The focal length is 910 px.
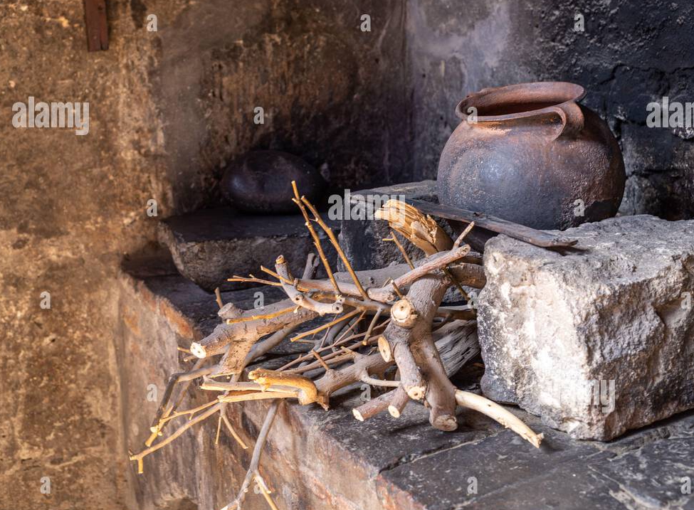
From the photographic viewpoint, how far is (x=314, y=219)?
3531mm

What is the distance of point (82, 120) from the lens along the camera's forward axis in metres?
3.60

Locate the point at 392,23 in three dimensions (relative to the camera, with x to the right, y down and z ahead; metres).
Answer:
(0.20, -1.04, 4.03)

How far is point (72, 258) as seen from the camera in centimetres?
373

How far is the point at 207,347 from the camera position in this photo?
2.36 meters

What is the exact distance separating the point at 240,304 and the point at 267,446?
0.73 m

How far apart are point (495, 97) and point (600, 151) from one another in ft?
1.36

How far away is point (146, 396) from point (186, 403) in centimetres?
47

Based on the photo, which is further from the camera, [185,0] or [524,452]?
[185,0]

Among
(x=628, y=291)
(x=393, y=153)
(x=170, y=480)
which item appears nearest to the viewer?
(x=628, y=291)

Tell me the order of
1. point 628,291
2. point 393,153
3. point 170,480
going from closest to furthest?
point 628,291, point 170,480, point 393,153

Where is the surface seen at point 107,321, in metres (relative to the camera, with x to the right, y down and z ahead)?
(-1.01, 0.28, 3.85)

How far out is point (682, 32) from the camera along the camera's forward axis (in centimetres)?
273

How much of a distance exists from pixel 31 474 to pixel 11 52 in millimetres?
1747

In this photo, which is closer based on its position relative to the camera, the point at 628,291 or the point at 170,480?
the point at 628,291

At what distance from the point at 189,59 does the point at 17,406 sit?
5.24ft

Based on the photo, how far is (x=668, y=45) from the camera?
109 inches

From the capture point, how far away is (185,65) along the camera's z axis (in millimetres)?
3700

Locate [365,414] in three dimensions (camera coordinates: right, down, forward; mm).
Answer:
(43, 369, 2107)

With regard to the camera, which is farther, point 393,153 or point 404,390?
point 393,153

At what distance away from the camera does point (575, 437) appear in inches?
82.5

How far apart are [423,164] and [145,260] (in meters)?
1.29

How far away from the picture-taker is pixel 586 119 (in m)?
2.51
